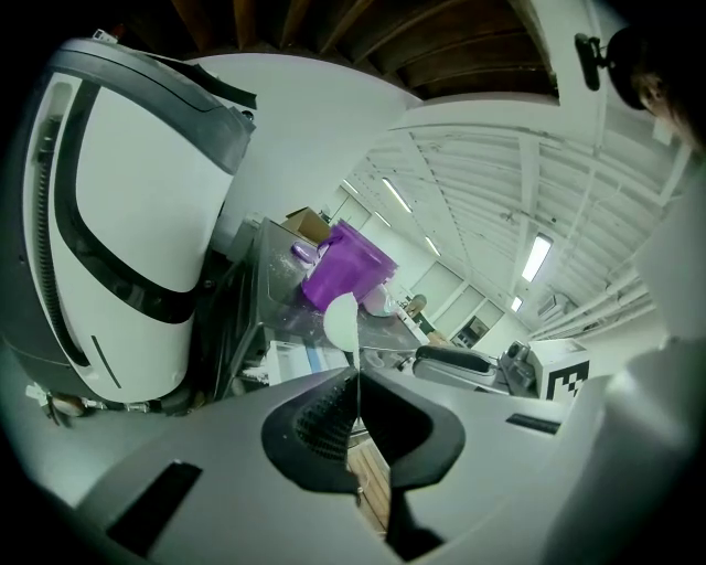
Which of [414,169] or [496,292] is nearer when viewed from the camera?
[414,169]

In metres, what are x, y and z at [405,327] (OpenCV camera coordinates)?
(0.207, 0.172, 0.656)

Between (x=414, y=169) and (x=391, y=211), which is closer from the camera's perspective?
(x=414, y=169)

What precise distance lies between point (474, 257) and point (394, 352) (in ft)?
14.335

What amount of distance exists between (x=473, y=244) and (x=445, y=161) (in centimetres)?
203.2

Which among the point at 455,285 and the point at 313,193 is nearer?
the point at 313,193

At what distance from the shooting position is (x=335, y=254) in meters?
0.298

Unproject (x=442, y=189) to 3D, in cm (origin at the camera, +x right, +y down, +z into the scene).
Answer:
(151.1, -164.6, 244.5)

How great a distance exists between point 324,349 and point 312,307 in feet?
0.316

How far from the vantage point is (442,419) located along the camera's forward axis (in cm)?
4.9

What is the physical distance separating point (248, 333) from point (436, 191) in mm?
3405

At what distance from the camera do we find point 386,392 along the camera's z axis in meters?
0.080

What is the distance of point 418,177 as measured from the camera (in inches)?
103.05

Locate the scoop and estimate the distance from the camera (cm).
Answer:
(340, 322), 13.4 cm

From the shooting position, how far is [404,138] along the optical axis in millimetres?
1889

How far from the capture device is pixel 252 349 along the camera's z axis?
22.1cm

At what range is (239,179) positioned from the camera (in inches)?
40.38

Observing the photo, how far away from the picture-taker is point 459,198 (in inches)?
90.85

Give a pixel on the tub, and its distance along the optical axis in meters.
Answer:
[344,266], 0.297 meters
